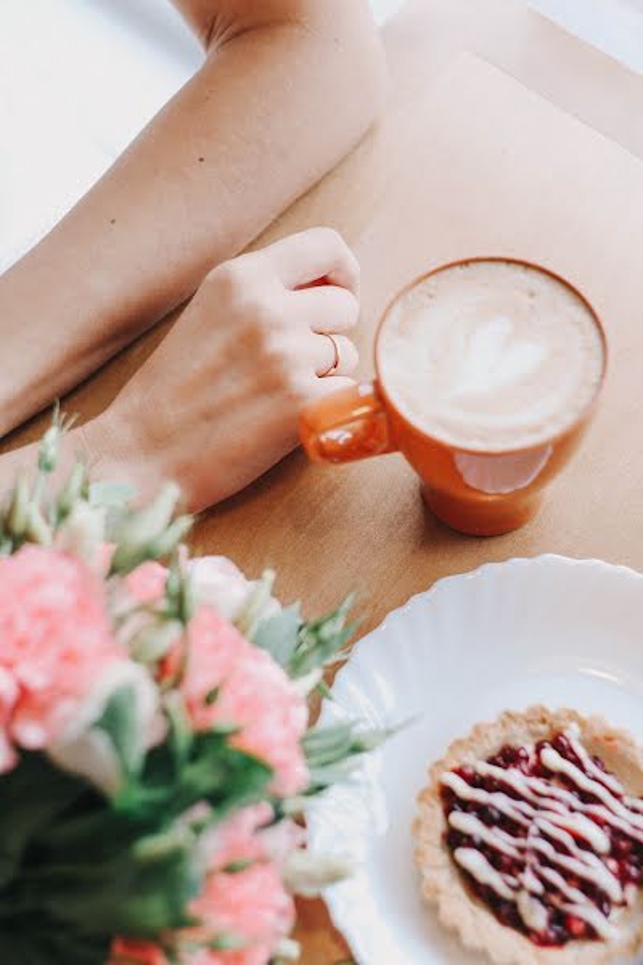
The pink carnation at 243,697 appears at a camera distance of 441mm.
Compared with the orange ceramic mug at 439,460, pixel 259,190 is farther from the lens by 148mm.
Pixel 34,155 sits 800mm from the camera.
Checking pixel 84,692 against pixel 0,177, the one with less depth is pixel 84,692.
